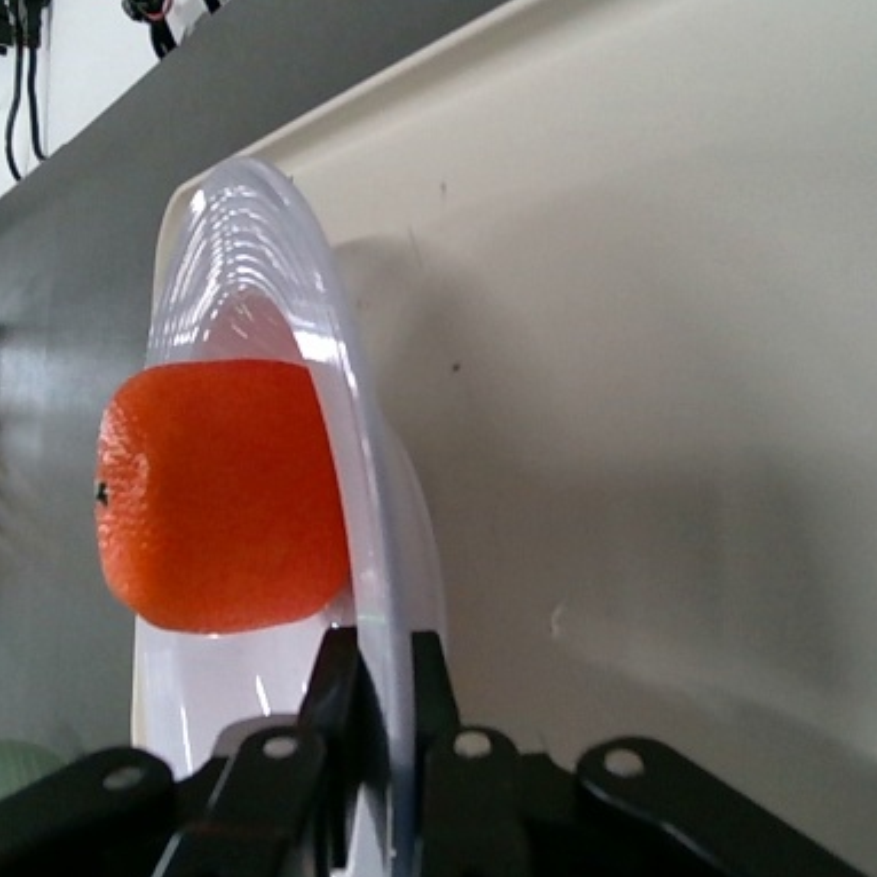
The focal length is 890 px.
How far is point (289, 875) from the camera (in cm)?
9.2
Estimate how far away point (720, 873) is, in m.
0.092
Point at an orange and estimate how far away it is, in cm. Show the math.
Pixel: (220, 520)
Edge pixels: (196, 363), (235, 630)
Size in pixels = √((235 − 196)² + (630 − 363)²) = 270 px
Real size ≈ 6.3 cm
Distance = focal length × real size / size in pixels = 890 × 6.3 / 270 = 20.8 cm
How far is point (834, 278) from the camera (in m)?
0.145
